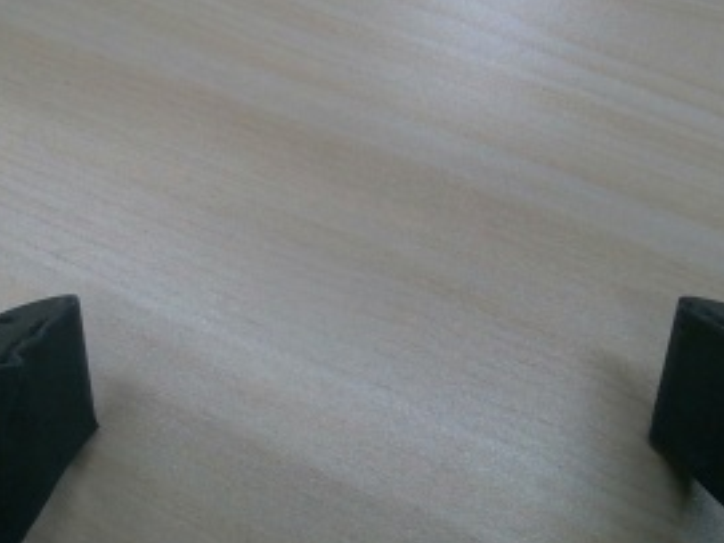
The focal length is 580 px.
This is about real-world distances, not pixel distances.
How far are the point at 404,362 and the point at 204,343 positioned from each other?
0.122ft

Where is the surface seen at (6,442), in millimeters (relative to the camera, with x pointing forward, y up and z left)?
(62, -19, 40)

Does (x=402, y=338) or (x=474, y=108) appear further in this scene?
(x=474, y=108)

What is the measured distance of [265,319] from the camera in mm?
109

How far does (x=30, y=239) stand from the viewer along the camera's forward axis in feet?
0.368

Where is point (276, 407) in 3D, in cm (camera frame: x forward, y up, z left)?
(10.2, -2.4, 1.5)

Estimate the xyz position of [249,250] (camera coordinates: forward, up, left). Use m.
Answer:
(0.115, 0.004, 0.023)

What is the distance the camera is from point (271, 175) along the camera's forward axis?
0.123m

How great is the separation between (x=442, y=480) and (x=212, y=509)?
0.039m

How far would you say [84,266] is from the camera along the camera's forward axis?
0.111 metres

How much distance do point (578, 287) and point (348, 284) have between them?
0.147 ft

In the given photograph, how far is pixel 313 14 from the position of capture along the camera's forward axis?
14.5 centimetres

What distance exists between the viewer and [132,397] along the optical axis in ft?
0.330

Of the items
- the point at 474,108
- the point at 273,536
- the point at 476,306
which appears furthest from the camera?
the point at 474,108

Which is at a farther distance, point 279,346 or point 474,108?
point 474,108

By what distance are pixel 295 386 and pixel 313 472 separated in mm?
15

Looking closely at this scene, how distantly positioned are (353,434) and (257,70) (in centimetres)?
8.6

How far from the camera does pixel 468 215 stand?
12.2cm

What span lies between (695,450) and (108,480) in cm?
8.9

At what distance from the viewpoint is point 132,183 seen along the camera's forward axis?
0.392ft

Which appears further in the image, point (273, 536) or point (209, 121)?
point (209, 121)

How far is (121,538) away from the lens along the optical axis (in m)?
0.091

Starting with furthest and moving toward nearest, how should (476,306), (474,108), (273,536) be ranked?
(474,108) > (476,306) > (273,536)
